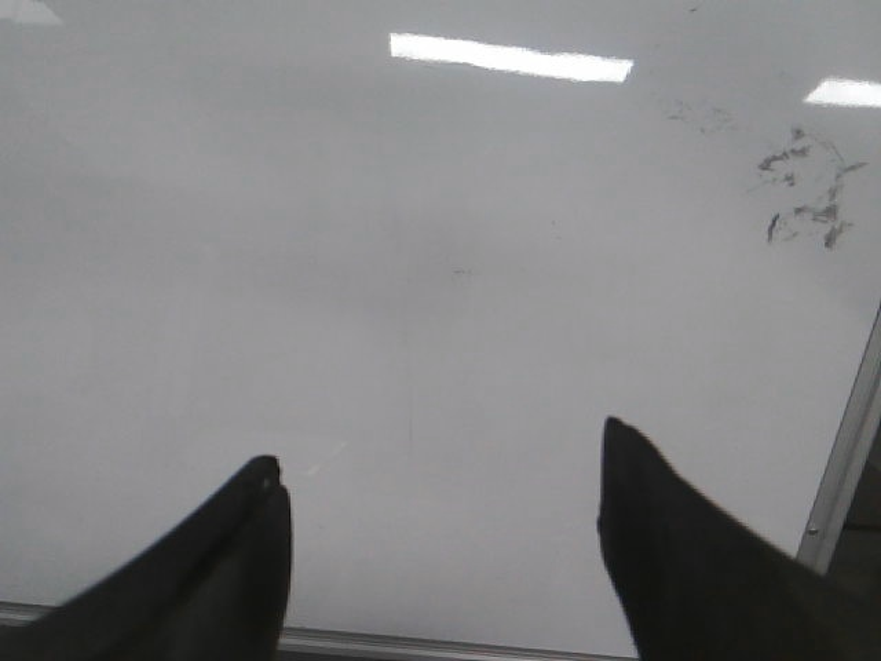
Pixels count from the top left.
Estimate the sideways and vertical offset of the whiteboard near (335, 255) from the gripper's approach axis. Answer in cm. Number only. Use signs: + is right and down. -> -5.8, 2.4
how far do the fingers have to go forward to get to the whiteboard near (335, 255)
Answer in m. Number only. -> 0.244
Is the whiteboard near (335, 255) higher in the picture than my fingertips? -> yes
